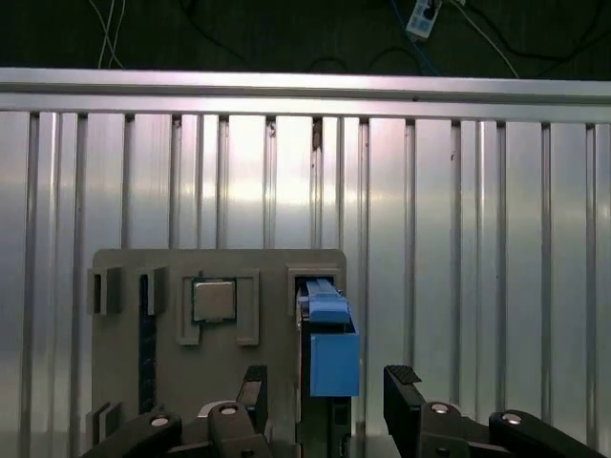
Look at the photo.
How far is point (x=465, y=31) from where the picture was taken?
Approximately 46.7 inches
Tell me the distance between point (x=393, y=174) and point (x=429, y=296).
Approximately 4.3 inches
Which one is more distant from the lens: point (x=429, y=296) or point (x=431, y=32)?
Point (x=431, y=32)
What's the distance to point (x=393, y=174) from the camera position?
Approximately 12.8 inches
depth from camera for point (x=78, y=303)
Approximately 12.5 inches
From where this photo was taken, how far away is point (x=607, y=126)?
Approximately 13.0 inches
